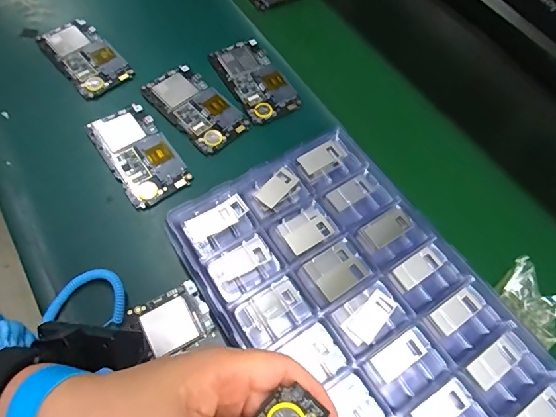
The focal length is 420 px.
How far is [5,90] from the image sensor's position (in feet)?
1.59

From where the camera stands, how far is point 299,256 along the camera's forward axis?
36.5 cm

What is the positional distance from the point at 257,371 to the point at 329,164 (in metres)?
0.25

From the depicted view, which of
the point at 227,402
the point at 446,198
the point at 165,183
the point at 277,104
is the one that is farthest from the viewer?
the point at 446,198

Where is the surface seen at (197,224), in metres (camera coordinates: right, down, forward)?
(-0.073, 0.015, 0.376)

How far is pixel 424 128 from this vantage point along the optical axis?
2.192 feet

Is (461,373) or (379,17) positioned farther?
(379,17)

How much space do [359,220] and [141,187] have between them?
0.22 metres

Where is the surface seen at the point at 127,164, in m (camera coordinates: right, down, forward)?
(-0.160, -0.047, 0.441)

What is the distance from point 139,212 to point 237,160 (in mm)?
116

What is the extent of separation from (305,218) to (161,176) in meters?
0.16

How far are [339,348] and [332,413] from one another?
129mm

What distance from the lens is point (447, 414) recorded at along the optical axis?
1.045ft

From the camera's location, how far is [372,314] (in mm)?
351

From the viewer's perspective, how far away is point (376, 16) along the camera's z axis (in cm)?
82.6

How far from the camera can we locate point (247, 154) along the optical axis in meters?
0.46

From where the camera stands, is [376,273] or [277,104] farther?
[277,104]

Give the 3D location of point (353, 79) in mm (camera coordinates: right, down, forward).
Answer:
(119, -203, 652)

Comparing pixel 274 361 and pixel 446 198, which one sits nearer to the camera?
pixel 274 361

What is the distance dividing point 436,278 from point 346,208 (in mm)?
101

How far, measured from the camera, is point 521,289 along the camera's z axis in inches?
15.31

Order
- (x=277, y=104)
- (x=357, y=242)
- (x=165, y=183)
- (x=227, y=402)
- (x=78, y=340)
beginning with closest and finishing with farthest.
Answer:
(x=227, y=402) → (x=78, y=340) → (x=357, y=242) → (x=165, y=183) → (x=277, y=104)

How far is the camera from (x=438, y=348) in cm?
33.7
